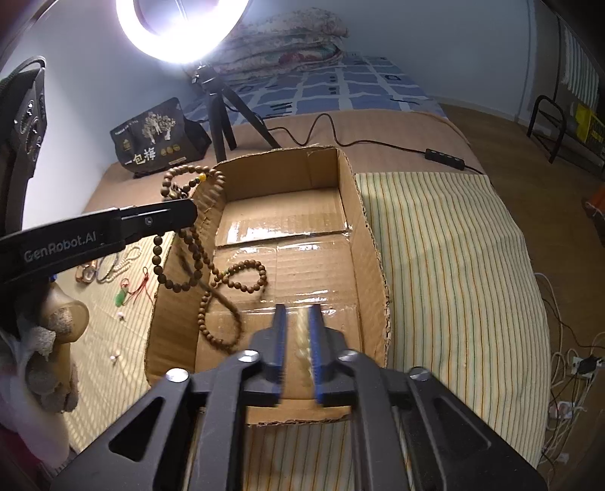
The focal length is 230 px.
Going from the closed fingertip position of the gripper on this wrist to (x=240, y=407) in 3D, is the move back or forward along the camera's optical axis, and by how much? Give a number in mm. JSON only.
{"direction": "back", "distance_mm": 78}

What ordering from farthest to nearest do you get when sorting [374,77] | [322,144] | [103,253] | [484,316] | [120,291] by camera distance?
[374,77]
[322,144]
[120,291]
[484,316]
[103,253]

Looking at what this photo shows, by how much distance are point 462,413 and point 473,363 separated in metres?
0.162

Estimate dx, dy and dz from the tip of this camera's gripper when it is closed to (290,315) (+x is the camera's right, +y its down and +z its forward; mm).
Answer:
(-7, 21, 75)

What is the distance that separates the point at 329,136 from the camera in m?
0.383

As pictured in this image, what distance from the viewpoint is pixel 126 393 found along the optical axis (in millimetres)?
179

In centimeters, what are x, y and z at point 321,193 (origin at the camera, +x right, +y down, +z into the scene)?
(2.9, -7.3, 28.5)

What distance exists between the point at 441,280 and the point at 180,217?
22.8cm

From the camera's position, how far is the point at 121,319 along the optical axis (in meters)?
0.238

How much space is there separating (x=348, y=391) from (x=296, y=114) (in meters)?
0.576

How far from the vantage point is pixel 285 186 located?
0.291 metres

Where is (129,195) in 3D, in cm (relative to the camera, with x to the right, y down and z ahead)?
(-38.9, -12.8, 42.4)

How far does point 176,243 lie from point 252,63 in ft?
3.389

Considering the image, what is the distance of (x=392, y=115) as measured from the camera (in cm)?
40.7

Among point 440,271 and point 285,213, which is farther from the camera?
point 285,213

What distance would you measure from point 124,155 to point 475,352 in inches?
28.03

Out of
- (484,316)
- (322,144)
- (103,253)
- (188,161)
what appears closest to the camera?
(103,253)

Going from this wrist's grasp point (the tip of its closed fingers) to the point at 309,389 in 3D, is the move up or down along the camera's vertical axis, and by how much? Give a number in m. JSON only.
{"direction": "down", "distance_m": 0.074}

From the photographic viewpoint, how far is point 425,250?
0.217m

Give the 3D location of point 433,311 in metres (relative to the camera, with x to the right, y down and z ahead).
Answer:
(0.125, 0.055, 0.183)

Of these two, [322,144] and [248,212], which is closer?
[248,212]

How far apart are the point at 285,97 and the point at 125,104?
1.987 ft

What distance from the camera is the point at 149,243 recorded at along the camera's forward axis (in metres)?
0.308

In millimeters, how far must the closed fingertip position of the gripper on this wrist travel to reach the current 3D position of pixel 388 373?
68

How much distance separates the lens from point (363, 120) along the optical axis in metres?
0.404

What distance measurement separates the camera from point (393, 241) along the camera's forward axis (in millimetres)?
231

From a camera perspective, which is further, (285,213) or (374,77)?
(374,77)
